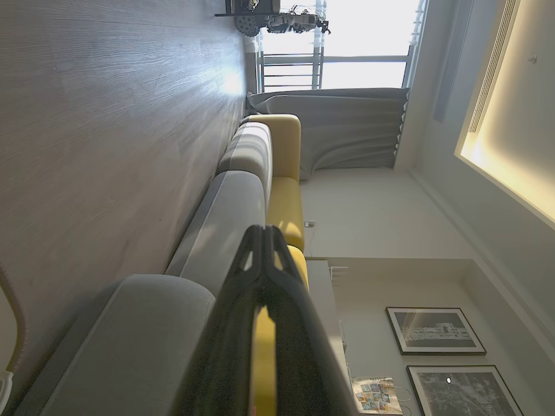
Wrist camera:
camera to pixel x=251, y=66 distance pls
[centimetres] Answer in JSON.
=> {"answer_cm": 336}
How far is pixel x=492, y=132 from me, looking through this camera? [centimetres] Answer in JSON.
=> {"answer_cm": 298}
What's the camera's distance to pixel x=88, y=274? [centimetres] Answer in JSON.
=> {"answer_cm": 70}
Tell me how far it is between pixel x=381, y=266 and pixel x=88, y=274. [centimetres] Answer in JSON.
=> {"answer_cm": 236}
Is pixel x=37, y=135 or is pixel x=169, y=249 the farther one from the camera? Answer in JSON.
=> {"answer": "pixel x=169, y=249"}
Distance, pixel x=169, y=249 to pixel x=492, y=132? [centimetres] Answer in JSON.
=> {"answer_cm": 341}
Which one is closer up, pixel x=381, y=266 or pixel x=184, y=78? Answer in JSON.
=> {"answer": "pixel x=184, y=78"}
